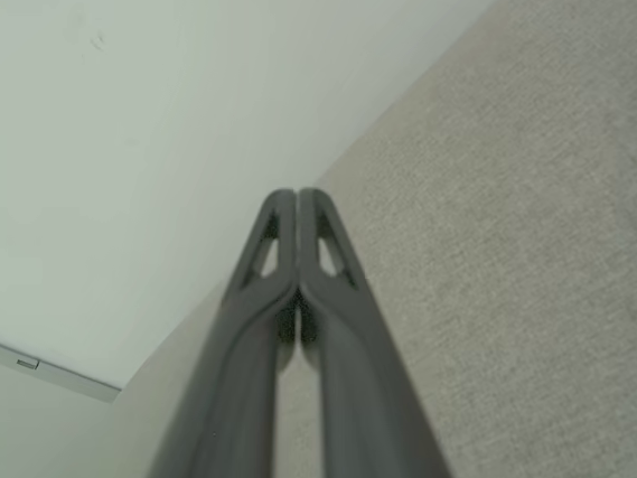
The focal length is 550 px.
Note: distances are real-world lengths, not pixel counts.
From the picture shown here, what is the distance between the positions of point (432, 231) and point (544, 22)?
0.484 ft

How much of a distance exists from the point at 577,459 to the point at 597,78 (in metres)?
0.175

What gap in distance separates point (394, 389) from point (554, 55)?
11.57 inches

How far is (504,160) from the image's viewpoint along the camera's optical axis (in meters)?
0.296

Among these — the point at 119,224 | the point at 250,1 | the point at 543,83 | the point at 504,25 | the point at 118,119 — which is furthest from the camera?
the point at 119,224

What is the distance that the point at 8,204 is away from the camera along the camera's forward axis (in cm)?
76.5

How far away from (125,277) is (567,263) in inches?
29.26

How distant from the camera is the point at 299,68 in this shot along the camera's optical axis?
61.4cm

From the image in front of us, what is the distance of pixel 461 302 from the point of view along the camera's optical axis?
27.3 centimetres

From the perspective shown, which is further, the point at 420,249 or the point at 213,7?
the point at 213,7

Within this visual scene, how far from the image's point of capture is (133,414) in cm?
66.3

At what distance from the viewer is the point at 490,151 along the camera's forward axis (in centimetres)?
31.0

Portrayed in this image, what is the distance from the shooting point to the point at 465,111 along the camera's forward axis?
1.166ft

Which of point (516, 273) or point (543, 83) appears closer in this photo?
point (516, 273)

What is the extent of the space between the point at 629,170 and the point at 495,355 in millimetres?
95

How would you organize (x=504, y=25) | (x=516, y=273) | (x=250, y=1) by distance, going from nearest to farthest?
(x=516, y=273) < (x=504, y=25) < (x=250, y=1)

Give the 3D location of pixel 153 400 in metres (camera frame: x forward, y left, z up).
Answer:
(0.621, 0.183, -0.178)

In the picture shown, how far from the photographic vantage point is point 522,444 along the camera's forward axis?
217mm

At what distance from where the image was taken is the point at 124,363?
39.65 inches

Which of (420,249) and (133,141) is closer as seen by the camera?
(420,249)

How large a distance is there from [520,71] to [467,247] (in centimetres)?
12.1

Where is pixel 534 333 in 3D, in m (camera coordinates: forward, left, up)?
(0.233, -0.088, -0.038)

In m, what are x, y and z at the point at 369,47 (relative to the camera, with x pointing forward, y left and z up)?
(0.593, -0.057, 0.213)
